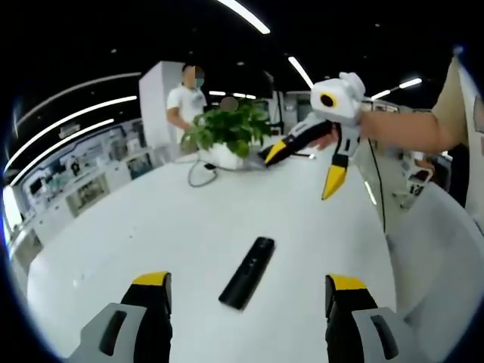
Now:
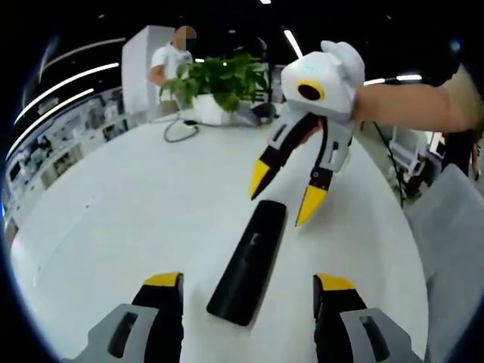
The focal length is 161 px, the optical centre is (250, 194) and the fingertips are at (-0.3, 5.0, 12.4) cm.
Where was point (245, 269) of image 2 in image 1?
[245, 279]
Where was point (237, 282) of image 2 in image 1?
[237, 284]
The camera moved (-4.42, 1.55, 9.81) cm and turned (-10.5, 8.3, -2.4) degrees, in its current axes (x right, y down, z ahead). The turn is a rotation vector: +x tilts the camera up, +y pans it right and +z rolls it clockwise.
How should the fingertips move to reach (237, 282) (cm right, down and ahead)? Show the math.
Match in image 1: (237, 284)
Lens distortion: too large to triangulate
Depth ≈ 13.4 cm
Right of the camera ≈ -1.2 cm
Down from the camera ≈ 8.3 cm
From the fingertips = (right, down, depth) − fingertips = (-1.2, 8.3, 13.4) − (-0.3, 5.0, 12.4) = (-0.9, 3.3, 1.0) cm
Between the fingers? no
